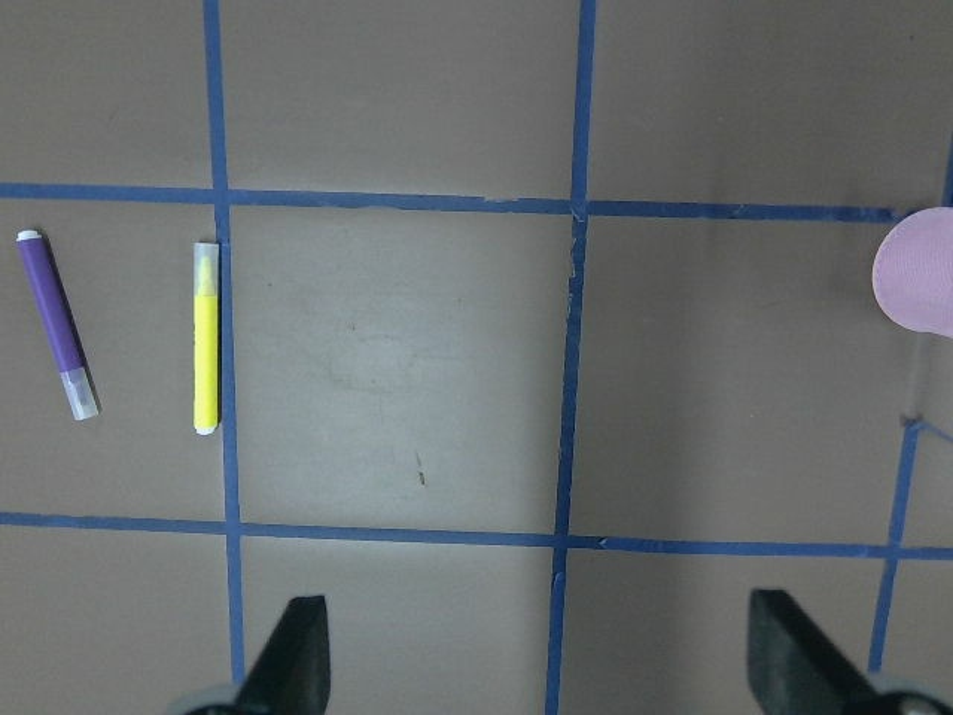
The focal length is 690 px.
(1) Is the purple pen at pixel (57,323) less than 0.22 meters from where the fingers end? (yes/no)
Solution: no
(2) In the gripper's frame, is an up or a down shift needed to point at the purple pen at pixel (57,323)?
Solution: up
